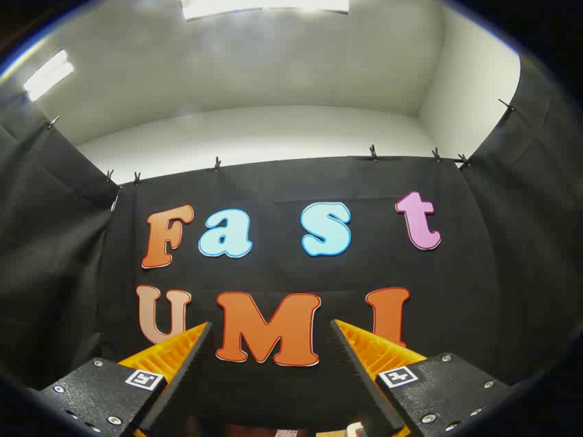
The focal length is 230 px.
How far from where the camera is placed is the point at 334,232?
2.694 ft

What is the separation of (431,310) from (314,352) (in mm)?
436

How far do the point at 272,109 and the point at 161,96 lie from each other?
1.311 metres

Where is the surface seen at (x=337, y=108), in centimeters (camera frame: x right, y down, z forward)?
(57.6, -150.5, 235.5)

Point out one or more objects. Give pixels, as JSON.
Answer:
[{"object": "booth wall", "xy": [292, 401]}, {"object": "small pale sticker", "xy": [285, 434]}]

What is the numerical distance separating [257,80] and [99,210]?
2047mm

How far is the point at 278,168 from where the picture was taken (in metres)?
1.048

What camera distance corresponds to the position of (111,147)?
2.077 metres

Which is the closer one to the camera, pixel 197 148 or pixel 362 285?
pixel 362 285

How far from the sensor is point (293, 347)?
607 mm

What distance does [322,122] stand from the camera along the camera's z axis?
217.6cm

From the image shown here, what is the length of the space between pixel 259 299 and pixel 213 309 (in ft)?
0.579

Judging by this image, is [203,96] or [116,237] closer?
[116,237]

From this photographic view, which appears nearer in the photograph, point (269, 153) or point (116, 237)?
point (116, 237)

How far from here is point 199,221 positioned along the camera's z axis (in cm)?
92.8

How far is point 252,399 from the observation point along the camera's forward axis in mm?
509

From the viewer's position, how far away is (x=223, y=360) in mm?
599

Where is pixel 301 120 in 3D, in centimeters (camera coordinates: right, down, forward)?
(12.4, -120.3, 219.4)
